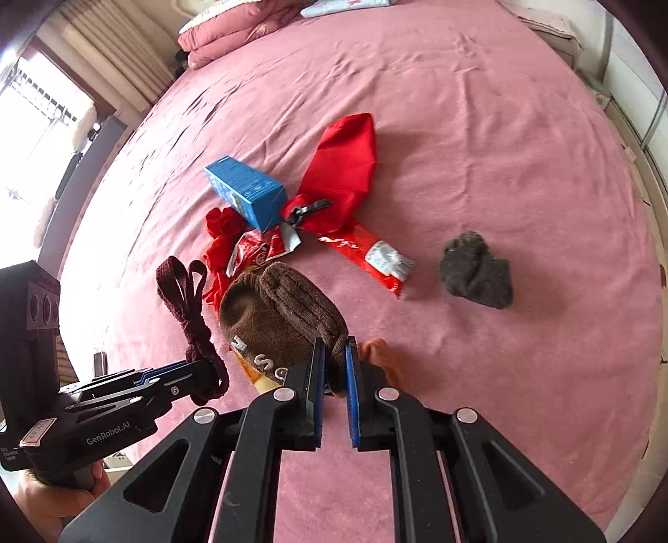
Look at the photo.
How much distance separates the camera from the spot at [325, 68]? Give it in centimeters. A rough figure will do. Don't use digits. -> forty-four centimetres
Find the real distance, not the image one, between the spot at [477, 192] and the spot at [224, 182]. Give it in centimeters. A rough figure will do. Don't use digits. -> thirty-one centimetres
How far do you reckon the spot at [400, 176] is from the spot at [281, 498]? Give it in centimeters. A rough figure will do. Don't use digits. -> forty centimetres
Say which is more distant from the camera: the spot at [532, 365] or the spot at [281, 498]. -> the spot at [281, 498]
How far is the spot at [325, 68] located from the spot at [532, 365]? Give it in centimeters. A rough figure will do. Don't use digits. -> sixty-six centimetres
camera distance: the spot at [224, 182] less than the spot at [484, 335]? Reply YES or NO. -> NO
